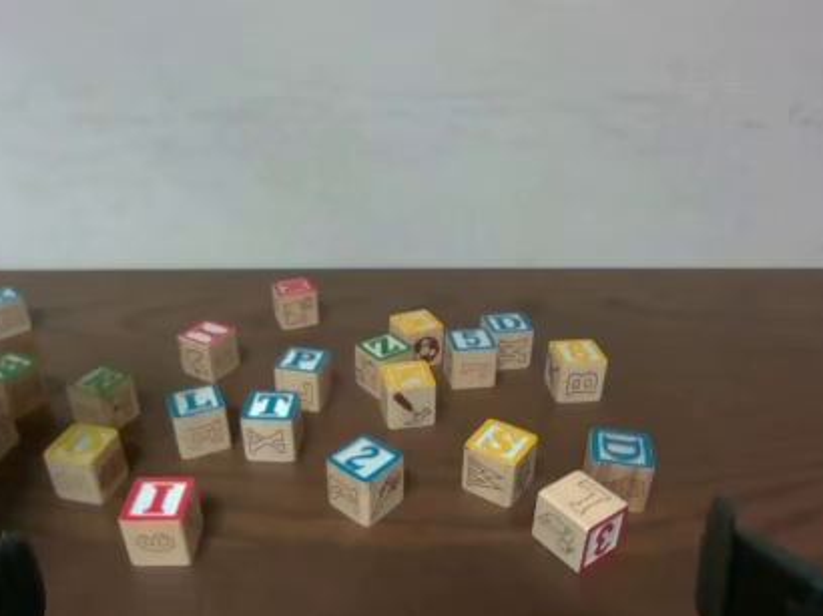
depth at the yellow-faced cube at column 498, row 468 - 338 mm.
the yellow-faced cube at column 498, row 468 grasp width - 39 mm.
